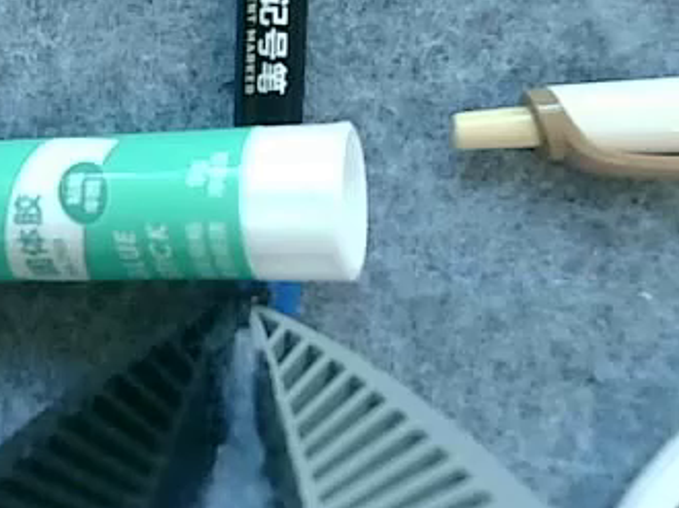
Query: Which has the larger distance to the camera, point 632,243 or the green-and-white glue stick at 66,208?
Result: point 632,243
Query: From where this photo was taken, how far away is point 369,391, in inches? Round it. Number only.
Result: 4
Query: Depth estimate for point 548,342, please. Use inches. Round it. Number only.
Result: 5
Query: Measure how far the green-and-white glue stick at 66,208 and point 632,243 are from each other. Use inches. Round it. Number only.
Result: 3
